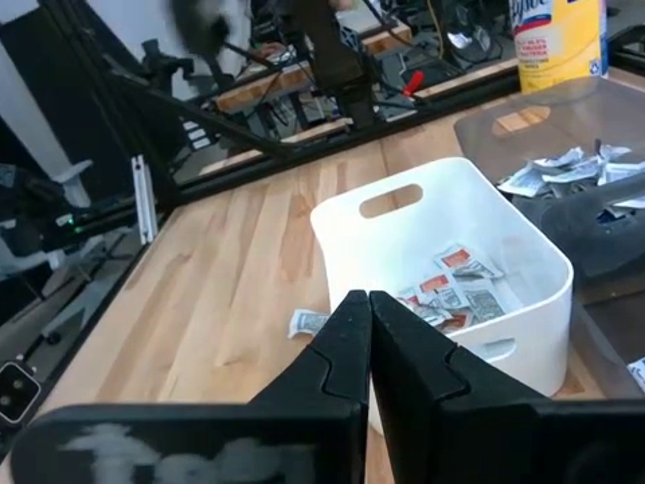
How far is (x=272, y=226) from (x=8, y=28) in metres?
3.717

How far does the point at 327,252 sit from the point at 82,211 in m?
0.677

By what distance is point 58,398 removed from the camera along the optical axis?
42.0cm

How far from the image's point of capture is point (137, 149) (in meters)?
0.724

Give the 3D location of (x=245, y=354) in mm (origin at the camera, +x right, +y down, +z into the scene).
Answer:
(-66, 97, 378)

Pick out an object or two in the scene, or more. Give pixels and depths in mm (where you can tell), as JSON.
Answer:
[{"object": "white dish", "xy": [406, 231], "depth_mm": 389}, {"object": "yellow canister", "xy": [561, 38], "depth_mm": 519}, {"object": "clear grey bin", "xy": [606, 148]}, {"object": "wooden table", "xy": [230, 262], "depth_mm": 529}]

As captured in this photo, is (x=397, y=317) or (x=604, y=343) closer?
(x=397, y=317)

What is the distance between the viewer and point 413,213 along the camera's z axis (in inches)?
15.10

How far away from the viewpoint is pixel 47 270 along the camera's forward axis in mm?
2980

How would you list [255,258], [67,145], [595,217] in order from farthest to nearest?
[67,145], [255,258], [595,217]

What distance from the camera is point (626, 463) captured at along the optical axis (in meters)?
0.035

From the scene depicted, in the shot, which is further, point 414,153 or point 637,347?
point 414,153

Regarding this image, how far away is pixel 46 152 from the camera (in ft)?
10.966

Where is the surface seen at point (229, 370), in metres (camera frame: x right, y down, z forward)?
(-0.078, 0.107, 0.367)

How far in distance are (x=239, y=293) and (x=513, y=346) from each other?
31.0 cm

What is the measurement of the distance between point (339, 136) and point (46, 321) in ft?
8.153

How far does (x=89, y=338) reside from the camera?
499mm

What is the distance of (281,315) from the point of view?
405 millimetres
